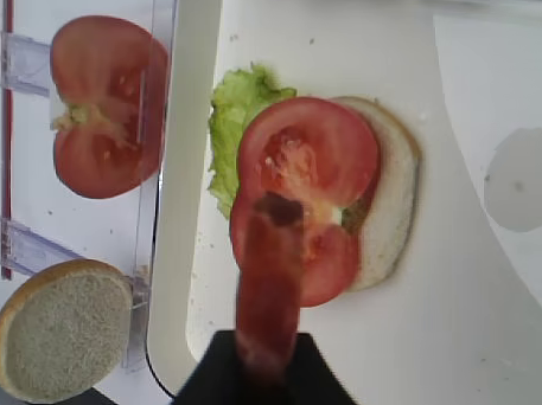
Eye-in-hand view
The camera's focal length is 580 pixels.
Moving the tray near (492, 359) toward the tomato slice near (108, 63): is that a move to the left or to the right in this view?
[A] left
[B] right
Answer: A
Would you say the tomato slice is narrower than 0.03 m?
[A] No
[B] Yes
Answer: A
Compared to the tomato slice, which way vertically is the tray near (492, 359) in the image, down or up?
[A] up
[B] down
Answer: B
